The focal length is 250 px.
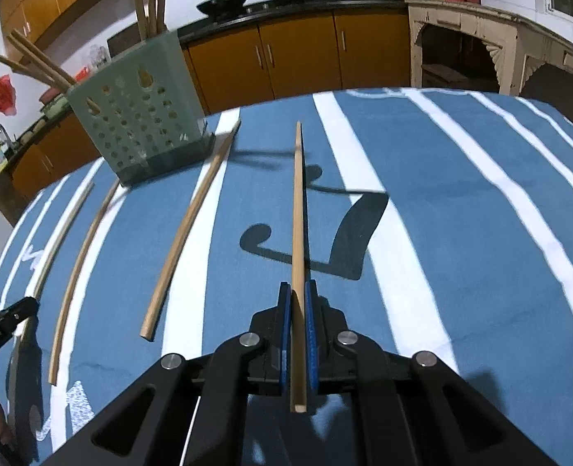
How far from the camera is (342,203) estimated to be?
0.178 m

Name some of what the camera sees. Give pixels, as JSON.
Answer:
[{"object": "wooden sideboard", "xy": [505, 52]}]

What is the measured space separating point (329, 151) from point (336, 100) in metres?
0.126

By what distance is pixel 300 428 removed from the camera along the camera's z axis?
93 mm

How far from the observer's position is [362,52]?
103.7cm

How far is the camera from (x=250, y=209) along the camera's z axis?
0.629 ft

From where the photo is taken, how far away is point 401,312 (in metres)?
0.119

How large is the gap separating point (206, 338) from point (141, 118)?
8.50 inches

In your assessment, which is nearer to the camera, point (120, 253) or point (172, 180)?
point (120, 253)

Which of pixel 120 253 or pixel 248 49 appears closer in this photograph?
pixel 120 253

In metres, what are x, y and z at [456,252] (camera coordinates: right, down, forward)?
(0.105, 0.013, 0.132)

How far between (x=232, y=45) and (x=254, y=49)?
0.368 ft

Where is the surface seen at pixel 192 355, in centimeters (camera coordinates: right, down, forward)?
(-5.4, 6.9, 12.6)

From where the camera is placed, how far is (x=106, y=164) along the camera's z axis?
0.334 meters

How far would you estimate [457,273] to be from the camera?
0.407ft

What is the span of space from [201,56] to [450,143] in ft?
4.296

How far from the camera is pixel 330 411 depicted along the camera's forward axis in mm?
96

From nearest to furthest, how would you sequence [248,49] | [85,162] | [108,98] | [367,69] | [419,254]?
[419,254] → [108,98] → [248,49] → [367,69] → [85,162]
